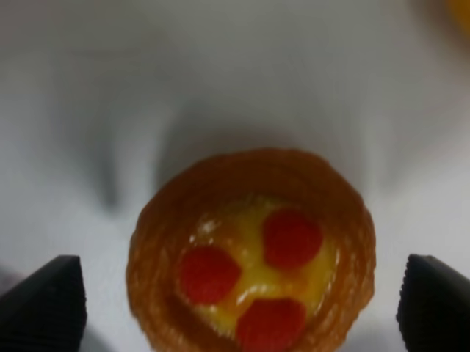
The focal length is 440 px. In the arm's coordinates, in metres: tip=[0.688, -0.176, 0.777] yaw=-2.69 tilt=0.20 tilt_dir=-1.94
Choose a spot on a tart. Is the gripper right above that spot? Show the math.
Tart: at (251, 253)
Spot straight below the gripper: (250, 292)
Offset right in the image ≈ 0.000 m
Offset up in the image ≈ 0.011 m
Image right, in the arm's axes = (cos(yaw), sin(yaw)) = (cos(-2.69), sin(-2.69)) = (-0.900, -0.436)
Image up, in the arm's axes = (-sin(yaw), cos(yaw)) = (0.436, -0.900)
Move = offset right × image right + offset up × image up = 0.000 × (-0.900, -0.436) + 0.011 × (0.436, -0.900) = (0.005, -0.010) m
New position = tip + move = (0.688, -0.176) + (0.005, -0.010) = (0.693, -0.186) m
Distance to move = √(0.005² + (-0.010)²) = 0.011 m
Lined up (within 0.02 m)? 0.011 < 0.02, so yes
